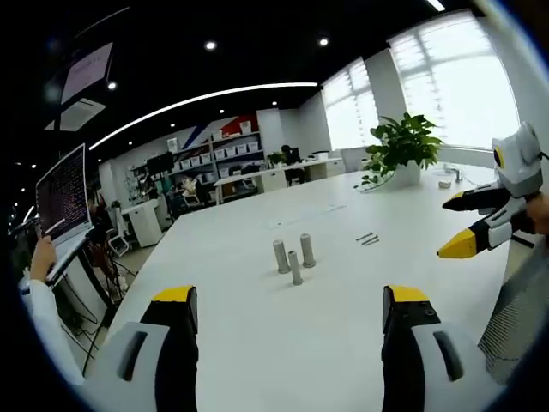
Q: Given the spot at pixel (363, 130) and the spot at pixel (386, 81), return the one closer to the camera.
A: the spot at pixel (386, 81)
Q: Depth reading at the spot at pixel (254, 146)? Answer in m.
A: 5.22 m
Q: Estimate how far from the lens the spot at pixel (306, 261) is. Answer in m.
A: 0.34 m
